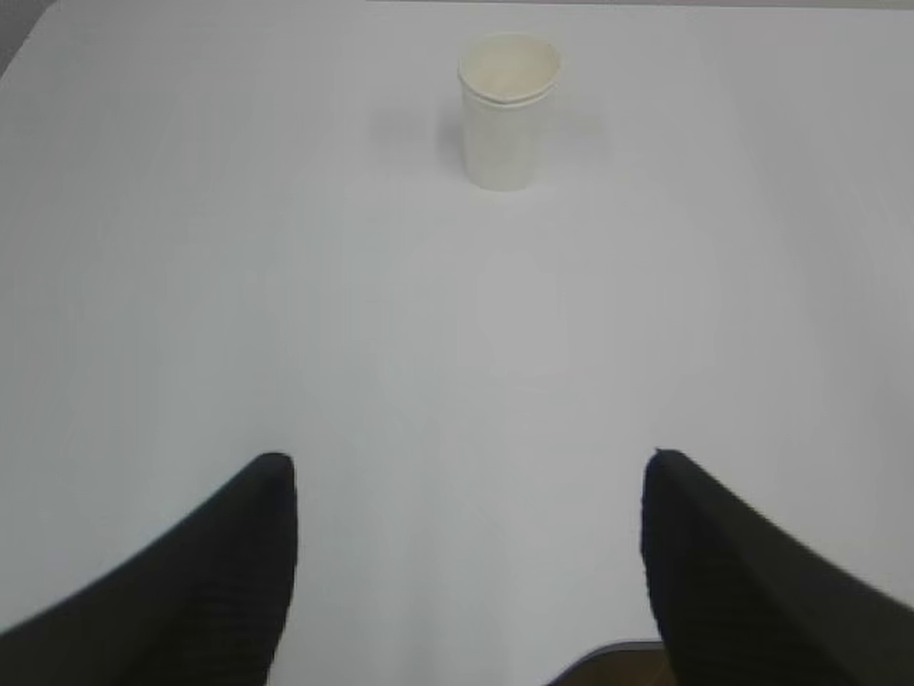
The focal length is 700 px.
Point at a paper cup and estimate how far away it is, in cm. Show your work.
Position in the image: (509, 72)
Edges: (481, 186), (517, 33)
Size in pixels = sqrt((517 - 481)**2 + (186 - 33)**2) = 157 px
Physical size ~ 10.5 cm
Distance from the camera = focal length * physical size / size in pixels = 700 * 10.5 / 157 = 46.8 cm
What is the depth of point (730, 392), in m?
0.410
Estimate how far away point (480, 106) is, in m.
0.454
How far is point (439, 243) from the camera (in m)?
0.481
